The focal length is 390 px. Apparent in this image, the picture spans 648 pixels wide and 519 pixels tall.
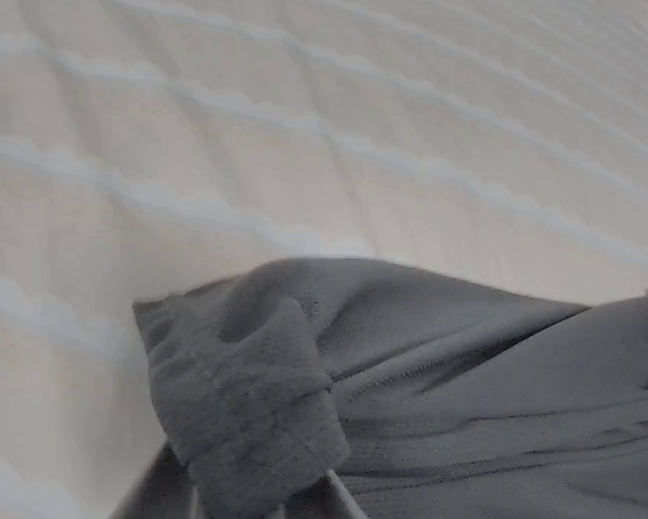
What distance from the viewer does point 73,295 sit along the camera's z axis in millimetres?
152

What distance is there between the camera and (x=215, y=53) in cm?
23.1

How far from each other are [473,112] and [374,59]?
91 mm

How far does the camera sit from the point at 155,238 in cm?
17.5

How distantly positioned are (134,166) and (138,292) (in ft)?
0.227

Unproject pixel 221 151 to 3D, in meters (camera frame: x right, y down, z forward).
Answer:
(-0.056, -0.060, 0.206)

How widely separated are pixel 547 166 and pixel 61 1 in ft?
1.351

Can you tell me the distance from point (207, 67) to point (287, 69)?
5.6 cm

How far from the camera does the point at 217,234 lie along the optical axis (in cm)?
18.8

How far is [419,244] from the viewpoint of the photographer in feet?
0.766

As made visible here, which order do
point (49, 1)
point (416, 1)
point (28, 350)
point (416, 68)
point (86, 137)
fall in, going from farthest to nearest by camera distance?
1. point (416, 1)
2. point (416, 68)
3. point (49, 1)
4. point (86, 137)
5. point (28, 350)

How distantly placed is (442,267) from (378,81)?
0.144 metres

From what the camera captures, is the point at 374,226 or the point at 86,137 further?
the point at 374,226

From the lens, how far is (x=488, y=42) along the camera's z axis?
0.358 m

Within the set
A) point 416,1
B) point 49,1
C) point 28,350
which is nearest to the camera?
point 28,350

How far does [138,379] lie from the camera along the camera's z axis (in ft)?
0.501

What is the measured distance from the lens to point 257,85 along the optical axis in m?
0.233

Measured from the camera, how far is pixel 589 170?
33.7cm

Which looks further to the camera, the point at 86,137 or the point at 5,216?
the point at 86,137

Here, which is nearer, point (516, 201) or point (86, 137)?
point (86, 137)

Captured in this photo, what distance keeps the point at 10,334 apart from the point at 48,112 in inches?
5.02

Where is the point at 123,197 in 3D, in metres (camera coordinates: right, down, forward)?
(-0.100, -0.030, 0.176)

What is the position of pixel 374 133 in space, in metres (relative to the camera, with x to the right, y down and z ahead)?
(0.036, -0.083, 0.253)
